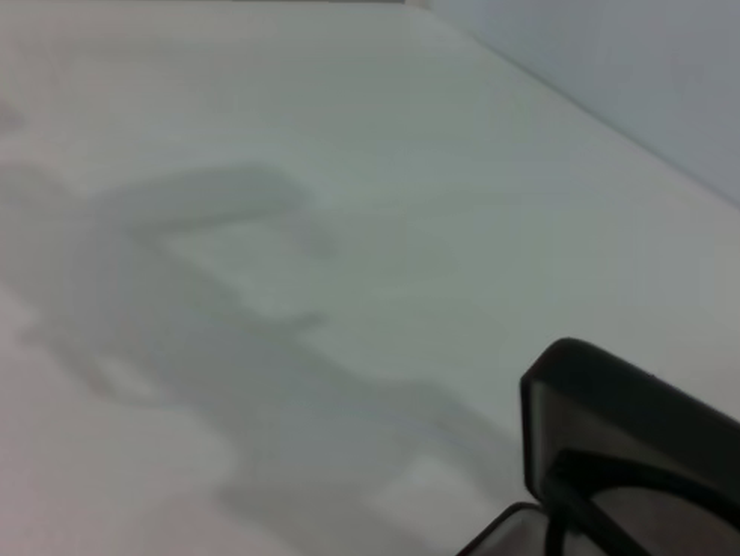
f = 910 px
camera to the surface at <540, 231> distance pls
(in centimeters)
=> 39.2cm
Depth-wise, the surface at <181, 365> or the surface at <490, 154>: which comes first?
=> The surface at <181, 365>
What's the extra depth of the surface at <537, 175> beyond the surface at <394, 501>, in centimeters?
=> 19.0cm
Is the surface at <728, 94> more than 60cm from where the picture was taken? Reply YES or NO.
=> NO
From where this photo was taken, how far away is the surface at <14, 229>, in centimeters?
=> 32.8cm
how far is the surface at <14, 229> from the surface at <181, 365> in real life
(in centimeters)
=> 9.3cm
